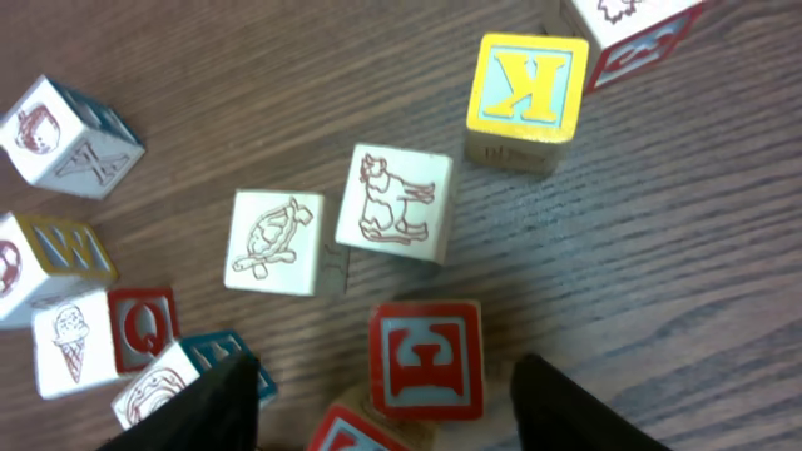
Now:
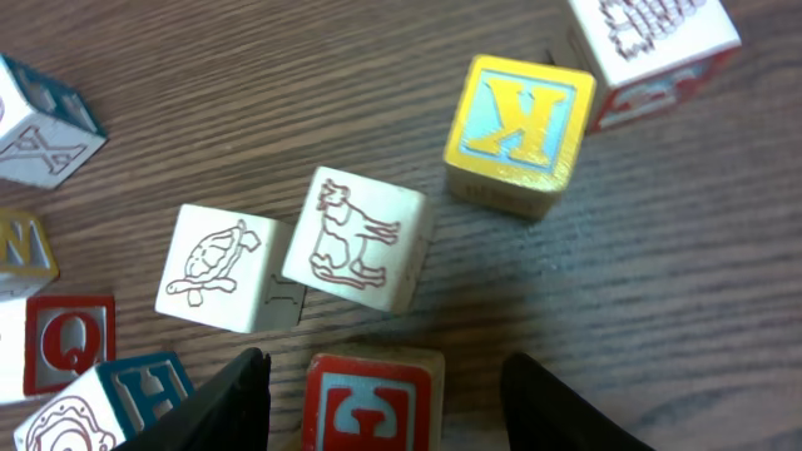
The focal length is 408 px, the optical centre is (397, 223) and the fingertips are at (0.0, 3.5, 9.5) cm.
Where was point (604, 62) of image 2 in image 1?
[594, 27]
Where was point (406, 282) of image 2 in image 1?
[442, 237]
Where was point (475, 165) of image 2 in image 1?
[494, 128]
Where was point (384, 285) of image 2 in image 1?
[427, 238]
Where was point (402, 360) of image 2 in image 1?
[449, 300]
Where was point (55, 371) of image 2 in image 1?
[136, 353]
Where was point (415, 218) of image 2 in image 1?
[447, 179]
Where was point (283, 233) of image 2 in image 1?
[330, 207]
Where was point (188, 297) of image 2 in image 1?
[254, 272]
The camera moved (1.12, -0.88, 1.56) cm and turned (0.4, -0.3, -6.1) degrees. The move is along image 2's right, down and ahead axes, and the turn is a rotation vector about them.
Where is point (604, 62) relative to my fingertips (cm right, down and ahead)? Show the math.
In image 1: (594, 27)
Lens distortion: small
Without the rotation = (594, 27) rotated by (-0.4, 0.3, 6.1) degrees = (616, 52)
Shift in x = 616 - 604 = 12 px
Pixels from centre = 616 - 397 = 219 px
Depth = (focal length * move right - pixels from centre * move ahead) / shift = (408 * 1.12 - 219 * 1.56) / 12 = (456.96 - 341.64) / 12 = 115.32 / 12 = 9.6 cm
Right of the camera = (x - centre x) * depth / focal length = (604 - 397) * 9.6 / 408 = 4.9 cm
Down from the camera = (y - centre y) * depth / focal length = (62 - 223) * 9.6 / 408 = -3.8 cm
Offset = (right, down, depth) - fingertips = (4.9, -3.8, 9.6) - (0.0, 3.5, 9.5) = (4.9, -7.3, 0.1) cm
Would the fingertips close on that exact spot? no
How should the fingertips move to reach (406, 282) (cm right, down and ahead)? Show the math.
In image 1: (442, 237)
Lens distortion: small
Without the rotation = (442, 237) rotated by (-0.4, 0.3, 6.1) degrees = (442, 245)
Shift in y = 245 - 282 = -37 px
Pixels from centre = 245 - 223 = 22 px
Depth = (focal length * move down - pixels from centre * move ahead) / shift = (408 * (-0.88) - 22 * 1.56) / (-37) = (-359.04 - 34.32) / (-37) = -393.36 / (-37) = 10.6 cm
Right of the camera = (x - centre x) * depth / focal length = (406 - 397) * 10.6 / 408 = 0.2 cm
Down from the camera = (y - centre y) * depth / focal length = (282 - 223) * 10.6 / 408 = 1.5 cm
Offset = (right, down, depth) - fingertips = (0.2, 1.5, 10.6) - (0.0, 3.5, 9.5) = (0.2, -2.0, 1.1) cm
Would the fingertips close on that exact spot? no
